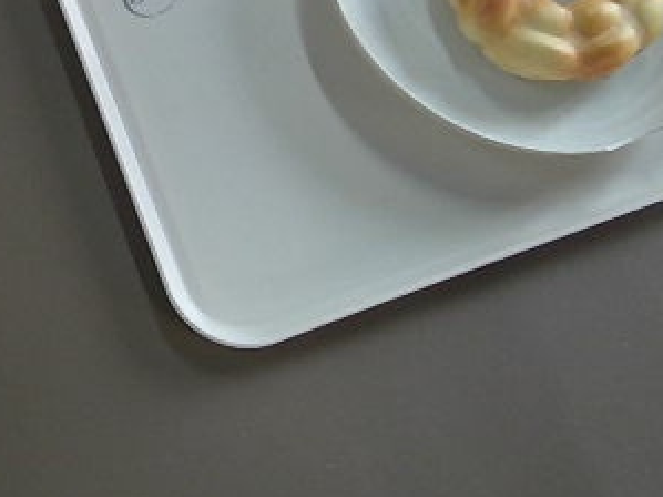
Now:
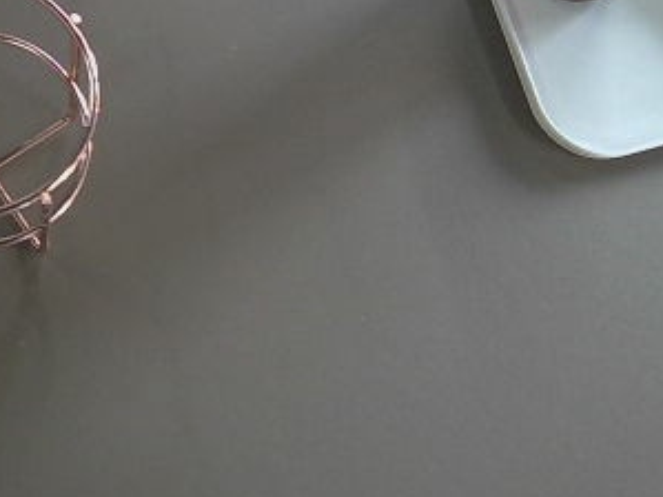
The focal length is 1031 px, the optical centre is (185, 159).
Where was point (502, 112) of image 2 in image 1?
[142, 301]
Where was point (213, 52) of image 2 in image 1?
out of view
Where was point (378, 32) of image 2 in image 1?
out of view
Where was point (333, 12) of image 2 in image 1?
out of view
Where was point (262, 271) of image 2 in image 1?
out of view
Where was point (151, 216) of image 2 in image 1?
out of view
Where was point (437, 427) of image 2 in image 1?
out of view
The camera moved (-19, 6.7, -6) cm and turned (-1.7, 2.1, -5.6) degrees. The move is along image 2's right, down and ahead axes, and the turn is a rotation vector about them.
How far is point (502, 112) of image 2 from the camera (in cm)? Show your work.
In image 1: (142, 301)
Lens distortion: small
Corrected for the turn = (142, 301) rotated by (1.7, -2.1, 5.6) degrees = (92, 264)
Disparity in x = 92 - 502 = -410 px
Pixels from centre = 92 - 185 = -93 px
Depth = (focal length * move right - pixels from centre * move ahead) / disparity = (1031 * (-19) - (-93) * (-6)) / (-410) = (-19589 - 558) / (-410) = -20147 / (-410) = 49.1 cm
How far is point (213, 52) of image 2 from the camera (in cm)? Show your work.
In image 1: out of view, so can't triangulate
Depth: about 47.9 cm
